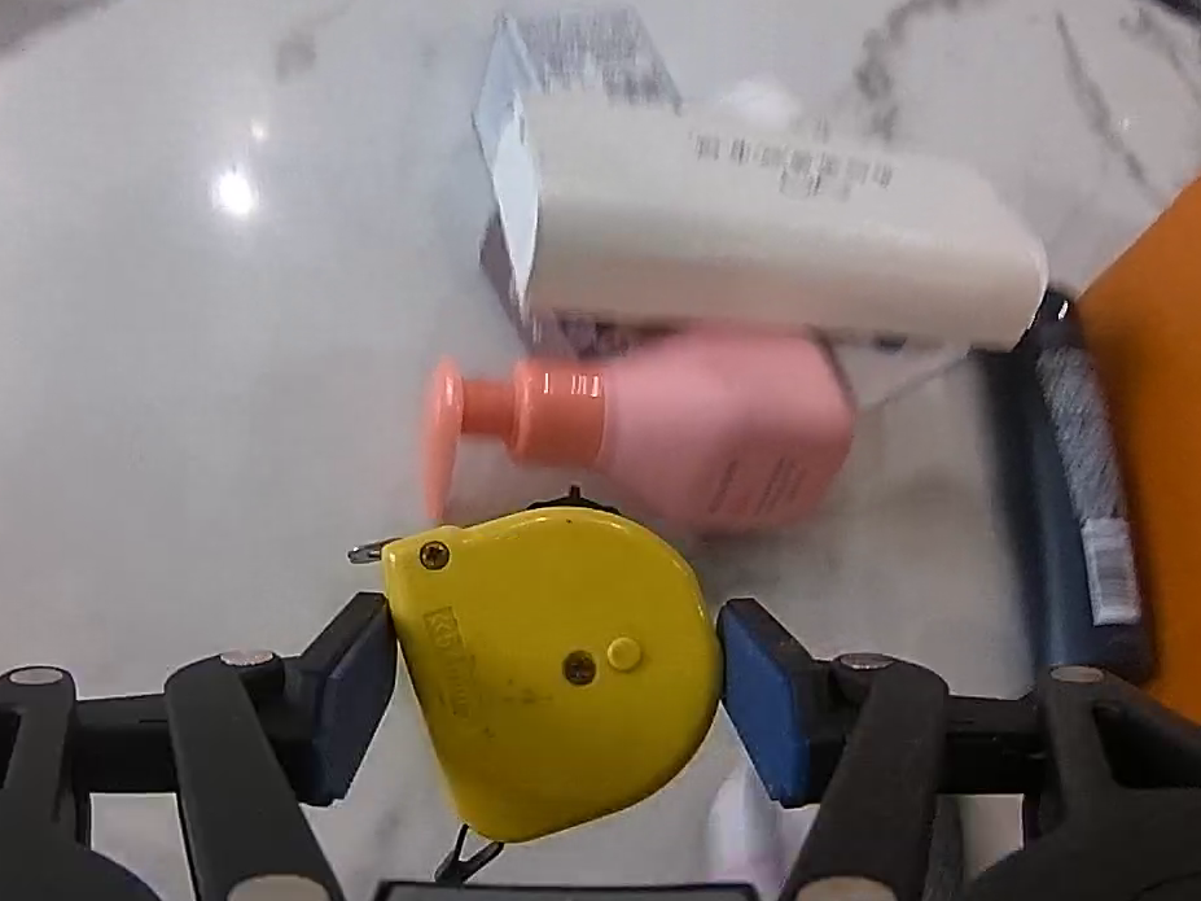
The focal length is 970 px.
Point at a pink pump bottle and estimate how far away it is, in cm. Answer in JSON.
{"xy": [715, 427], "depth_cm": 22.2}
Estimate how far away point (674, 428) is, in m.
0.223
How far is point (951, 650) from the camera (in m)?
0.258
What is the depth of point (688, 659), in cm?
14.2
